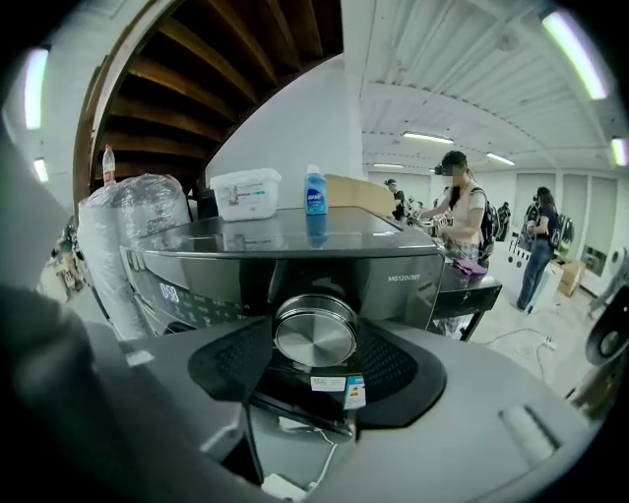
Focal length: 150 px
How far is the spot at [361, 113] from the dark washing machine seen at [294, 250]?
355.7 cm.
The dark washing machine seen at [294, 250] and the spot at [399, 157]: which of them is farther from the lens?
The spot at [399, 157].
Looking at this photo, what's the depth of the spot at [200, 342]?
4.7 cm.
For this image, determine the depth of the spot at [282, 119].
118.0 cm.
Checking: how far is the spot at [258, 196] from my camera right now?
29.4 cm.
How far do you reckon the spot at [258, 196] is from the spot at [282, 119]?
152.2 cm.
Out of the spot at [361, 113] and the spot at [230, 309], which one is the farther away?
The spot at [361, 113].
